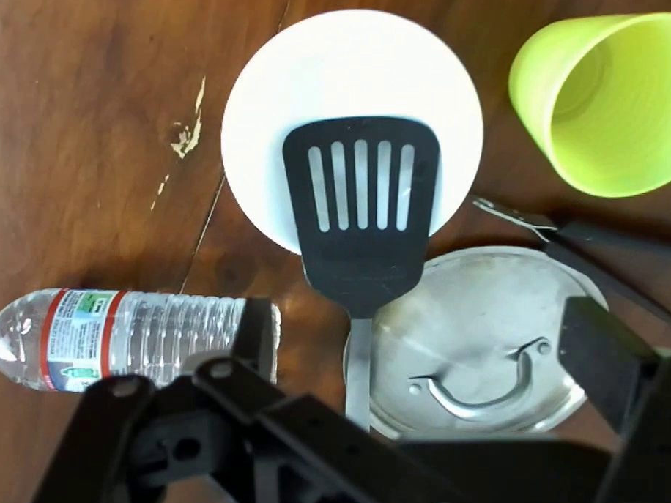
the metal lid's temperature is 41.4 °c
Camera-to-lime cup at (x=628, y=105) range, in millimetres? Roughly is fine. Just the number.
271

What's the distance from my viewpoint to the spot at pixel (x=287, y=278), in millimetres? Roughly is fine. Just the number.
360

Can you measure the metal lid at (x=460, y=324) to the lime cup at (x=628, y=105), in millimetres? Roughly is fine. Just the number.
171

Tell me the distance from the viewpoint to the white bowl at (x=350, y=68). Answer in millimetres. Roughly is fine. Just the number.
278

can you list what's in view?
there's a black slotted spatula, a round white dish, a lime green cup, a clear plastic bottle, a metal lid and a tool with dark handles on a wooden table.

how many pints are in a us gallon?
8 pints

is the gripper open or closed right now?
the gripper looks open, with its fingers spread apart.

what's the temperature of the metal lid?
41.4 °c

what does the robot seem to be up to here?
handling kitchen items on a table

